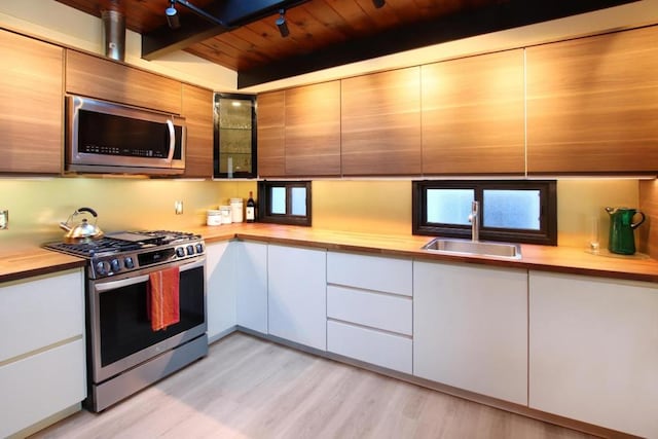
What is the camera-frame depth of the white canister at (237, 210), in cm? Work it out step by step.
Edge pixels: (236, 198), (236, 222)
Physical span parallel to the image plane ~ 25.0 cm
Span in pixels = 222 - 198 = 24 px
Focal length ~ 350 px
Depth = focal length * physical span / span in pixels = 350 * 25.0 / 24 = 364.6 cm
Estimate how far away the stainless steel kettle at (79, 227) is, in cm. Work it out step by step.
Edge pixels: (59, 227), (97, 215)
Physical span parallel to the image plane ~ 26.7 cm
Span in pixels = sqrt((97 - 59)**2 + (227 - 215)**2) = 40 px
Depth = focal length * physical span / span in pixels = 350 * 26.7 / 40 = 233.6 cm
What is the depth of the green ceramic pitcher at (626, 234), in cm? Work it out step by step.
Edge pixels: (625, 207), (625, 255)
Physical span parallel to the image plane ~ 27.1 cm
Span in pixels = 255 - 207 = 48 px
Depth = focal length * physical span / span in pixels = 350 * 27.1 / 48 = 197.6 cm
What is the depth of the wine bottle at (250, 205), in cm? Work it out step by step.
Edge pixels: (250, 191), (250, 222)
Physical span parallel to the image plane ~ 32.1 cm
Span in pixels = 222 - 191 = 31 px
Depth = focal length * physical span / span in pixels = 350 * 32.1 / 31 = 362.4 cm
